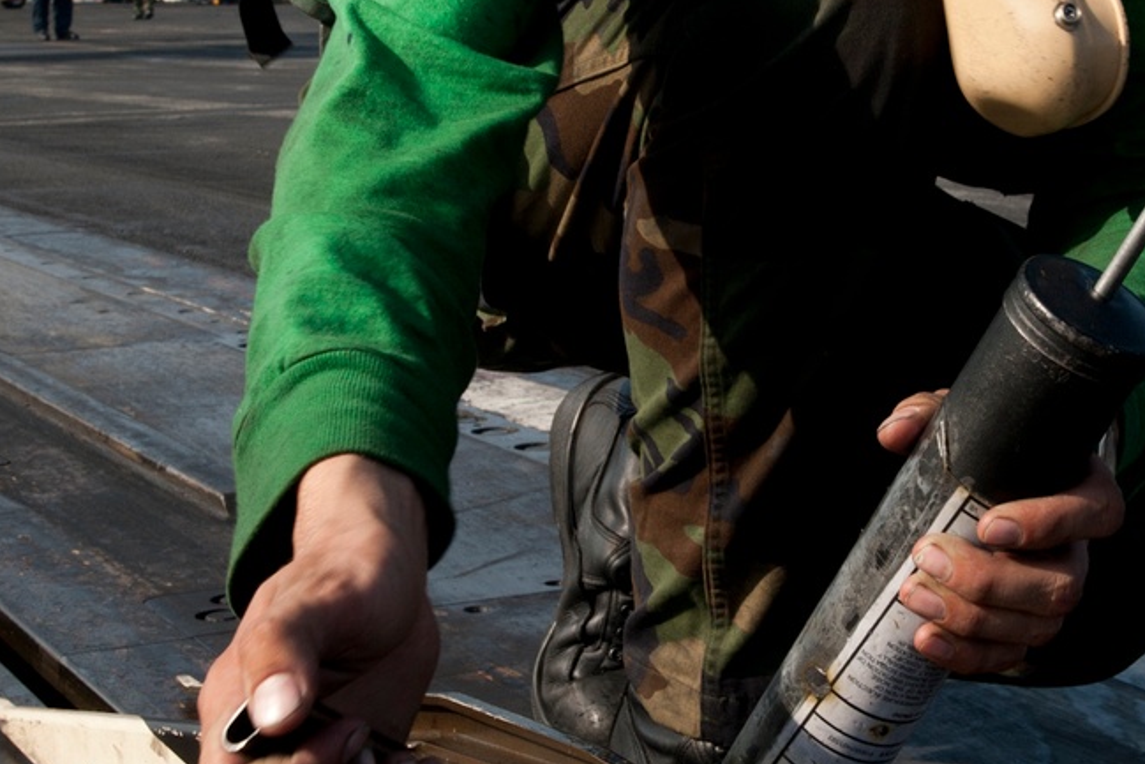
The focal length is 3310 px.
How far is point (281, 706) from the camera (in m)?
1.192
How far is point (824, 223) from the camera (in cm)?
177.8
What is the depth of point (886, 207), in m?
1.801
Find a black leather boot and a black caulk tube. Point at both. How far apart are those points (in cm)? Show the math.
Black leather boot: at (588, 561), depth ≈ 199.0 cm
Black caulk tube: at (865, 618), depth ≈ 140.5 cm
Gap across the image ≈ 13.9 cm
Depth gap = 199.0 - 140.5 = 58.5 cm
Total distance = sqrt(gap across the image^2 + depth gap^2) = sqrt(13.9^2 + 58.5^2) = 60.1 cm
